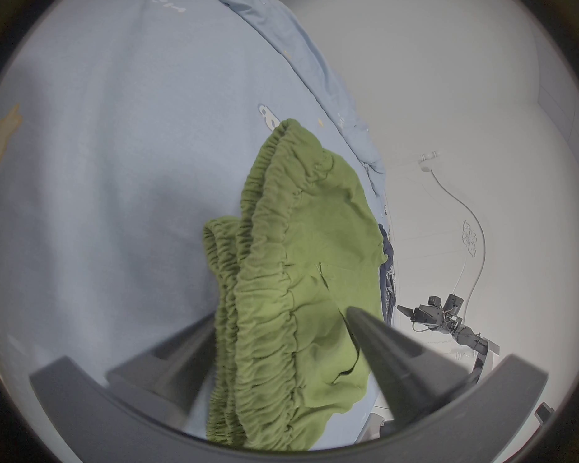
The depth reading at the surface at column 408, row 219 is ninety-seven centimetres.
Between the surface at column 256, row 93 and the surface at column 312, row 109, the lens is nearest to the surface at column 256, row 93.
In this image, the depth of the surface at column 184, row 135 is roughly eight centimetres.
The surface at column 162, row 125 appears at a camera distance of seven centimetres.
